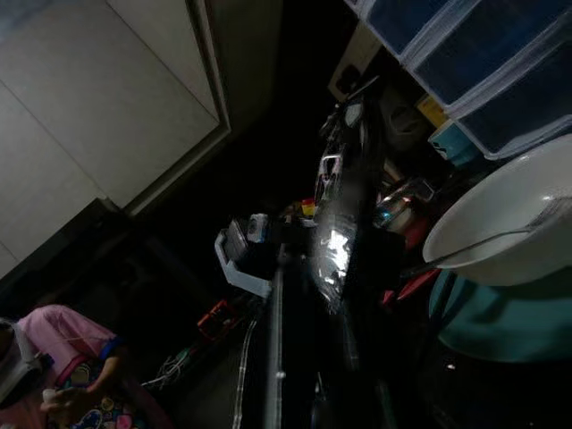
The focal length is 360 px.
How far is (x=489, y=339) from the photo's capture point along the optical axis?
24.8 centimetres

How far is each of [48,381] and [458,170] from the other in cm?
111.3

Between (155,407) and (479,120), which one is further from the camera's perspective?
(155,407)

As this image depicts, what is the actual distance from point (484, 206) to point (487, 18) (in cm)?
26.5

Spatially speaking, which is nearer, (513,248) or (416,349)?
(513,248)

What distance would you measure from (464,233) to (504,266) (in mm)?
102

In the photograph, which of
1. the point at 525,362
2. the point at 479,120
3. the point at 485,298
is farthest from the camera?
the point at 479,120

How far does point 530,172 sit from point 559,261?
12.7cm

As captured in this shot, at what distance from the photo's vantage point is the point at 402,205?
1.533 feet

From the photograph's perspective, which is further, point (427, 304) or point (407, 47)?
point (407, 47)

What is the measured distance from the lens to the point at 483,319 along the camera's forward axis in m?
0.270

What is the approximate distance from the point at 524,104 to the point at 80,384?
1.143 meters

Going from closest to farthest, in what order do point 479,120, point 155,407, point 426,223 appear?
1. point 426,223
2. point 479,120
3. point 155,407

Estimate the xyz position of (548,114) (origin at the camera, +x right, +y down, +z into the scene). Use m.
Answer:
(0.340, -0.122, 0.465)

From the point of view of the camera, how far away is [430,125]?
78.9cm

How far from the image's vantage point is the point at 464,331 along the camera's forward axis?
0.276 meters

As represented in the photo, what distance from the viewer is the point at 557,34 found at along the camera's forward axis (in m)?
0.414

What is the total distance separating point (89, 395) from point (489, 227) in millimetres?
1013

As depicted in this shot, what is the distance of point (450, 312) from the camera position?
0.310m

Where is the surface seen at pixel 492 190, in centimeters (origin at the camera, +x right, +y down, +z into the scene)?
(20.0, -1.8, 34.7)

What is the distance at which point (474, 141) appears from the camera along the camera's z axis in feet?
1.819

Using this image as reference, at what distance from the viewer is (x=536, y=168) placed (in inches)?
12.66

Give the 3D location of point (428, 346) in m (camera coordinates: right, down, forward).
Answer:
(0.119, 0.114, 0.298)
